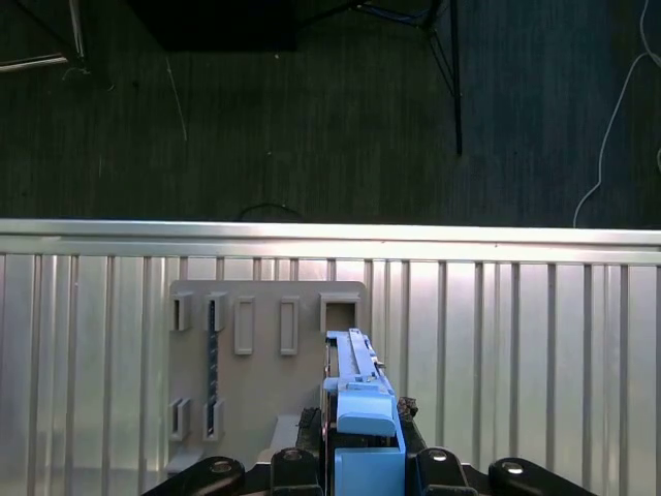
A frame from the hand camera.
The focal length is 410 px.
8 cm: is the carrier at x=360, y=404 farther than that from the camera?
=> yes
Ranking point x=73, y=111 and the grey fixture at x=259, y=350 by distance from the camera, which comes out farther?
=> The more distant is point x=73, y=111.
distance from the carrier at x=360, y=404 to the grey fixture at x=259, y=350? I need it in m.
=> 0.312 m or so.
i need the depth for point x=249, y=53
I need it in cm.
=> 125.9 cm, roughly.
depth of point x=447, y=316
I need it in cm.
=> It's roughly 43.7 cm from the lens.
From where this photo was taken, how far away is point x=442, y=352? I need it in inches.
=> It's roughly 17.2 in from the lens.
